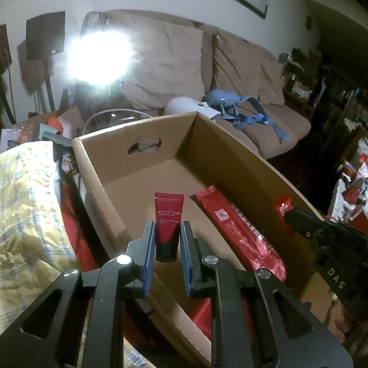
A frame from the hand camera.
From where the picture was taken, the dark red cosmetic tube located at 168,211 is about 12.8 centimetres away.
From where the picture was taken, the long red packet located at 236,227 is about 27.9 centimetres away.
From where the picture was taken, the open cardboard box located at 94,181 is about 16.3 centimetres away.
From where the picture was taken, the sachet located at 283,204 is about 17.6 centimetres away.
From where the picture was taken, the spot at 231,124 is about 81.5 centimetres away.
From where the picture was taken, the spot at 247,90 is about 109.6 centimetres away.
